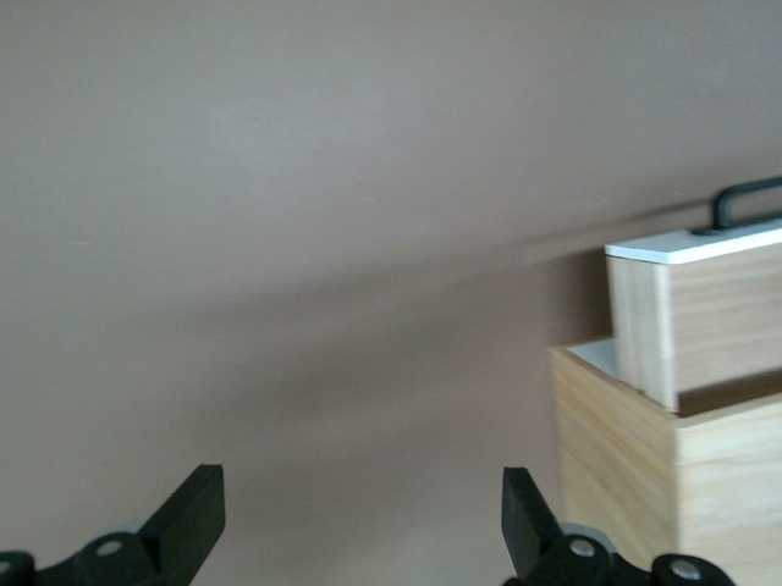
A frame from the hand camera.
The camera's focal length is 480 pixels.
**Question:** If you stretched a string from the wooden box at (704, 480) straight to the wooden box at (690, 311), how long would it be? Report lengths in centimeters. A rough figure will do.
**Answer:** Approx. 14 centimeters

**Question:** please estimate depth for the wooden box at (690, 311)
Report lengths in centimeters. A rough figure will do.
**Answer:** Approx. 42 centimeters

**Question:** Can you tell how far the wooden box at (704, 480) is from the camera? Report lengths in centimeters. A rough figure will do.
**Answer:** Approx. 37 centimeters

